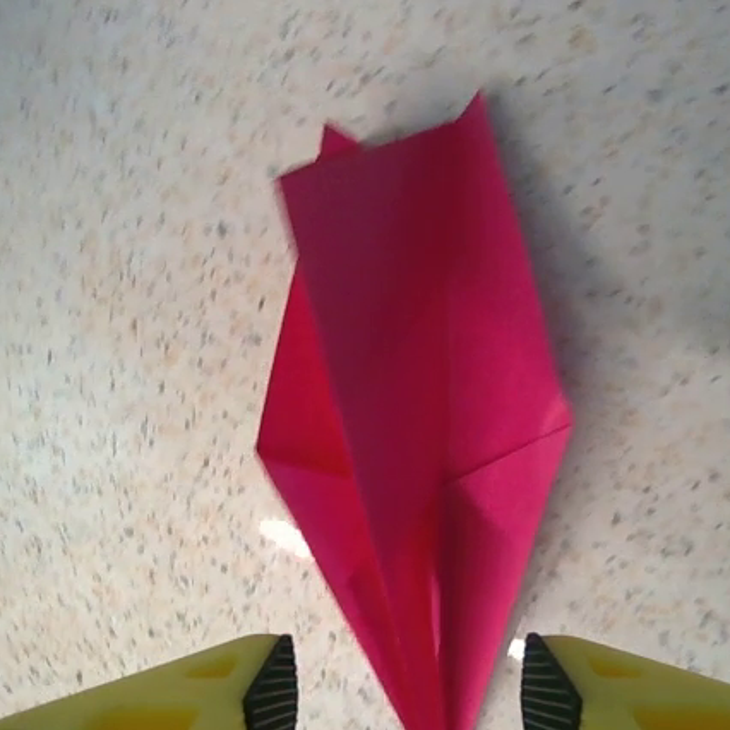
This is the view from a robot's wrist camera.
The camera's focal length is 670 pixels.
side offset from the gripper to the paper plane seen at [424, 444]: Right 5 mm
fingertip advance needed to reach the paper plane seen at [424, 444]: 91 mm
